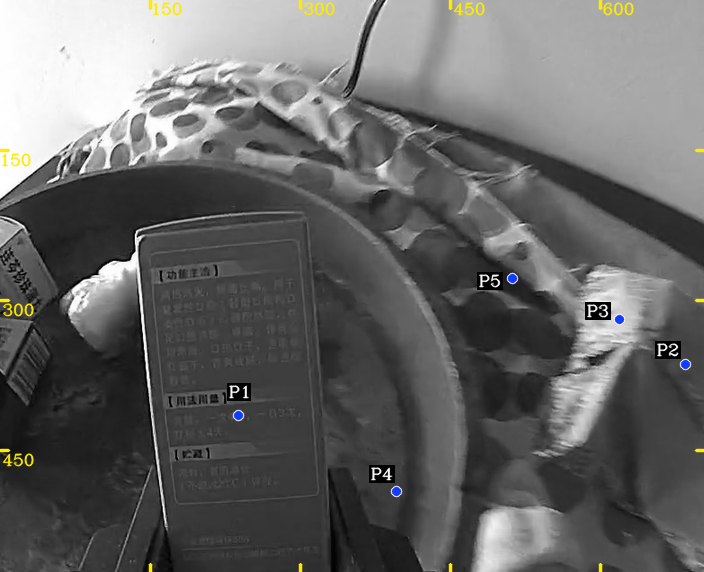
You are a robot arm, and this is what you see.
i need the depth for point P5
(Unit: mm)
roughly 273 millimetres
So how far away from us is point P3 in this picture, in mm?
roughly 208 millimetres
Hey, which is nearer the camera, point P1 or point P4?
point P1
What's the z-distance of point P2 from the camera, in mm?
roughly 194 millimetres
